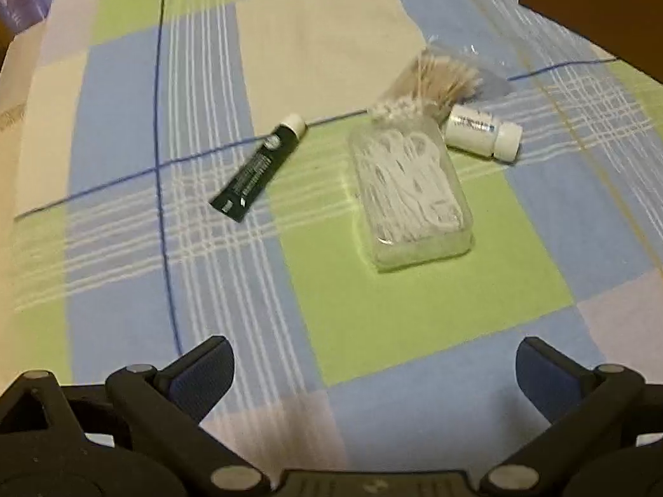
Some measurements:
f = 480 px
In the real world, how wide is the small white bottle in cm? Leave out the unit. 2.6
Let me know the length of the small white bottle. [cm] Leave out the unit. 4.9
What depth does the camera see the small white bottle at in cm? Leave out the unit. 29.2
